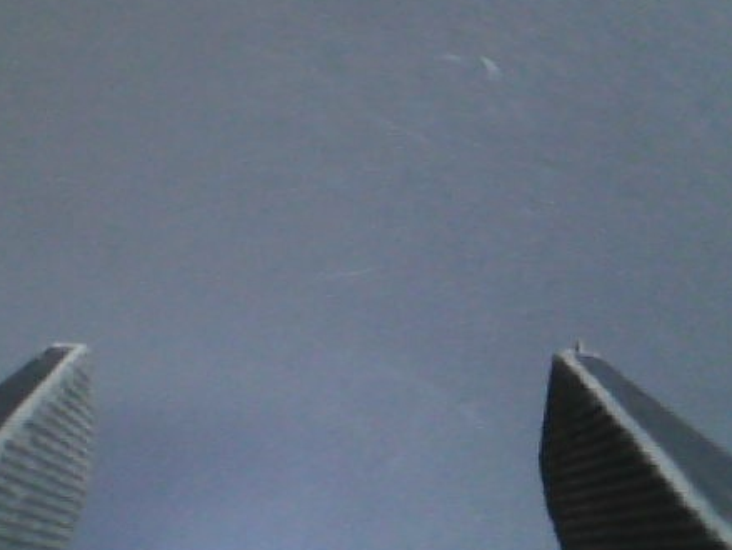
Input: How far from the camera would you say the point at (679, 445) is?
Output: 9.3 cm
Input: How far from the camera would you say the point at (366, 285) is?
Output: 31.8 cm
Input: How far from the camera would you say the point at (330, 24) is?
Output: 25.7 cm
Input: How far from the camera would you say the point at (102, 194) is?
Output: 28.3 cm
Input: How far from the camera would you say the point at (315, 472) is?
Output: 36.0 cm
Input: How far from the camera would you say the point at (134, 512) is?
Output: 35.4 cm
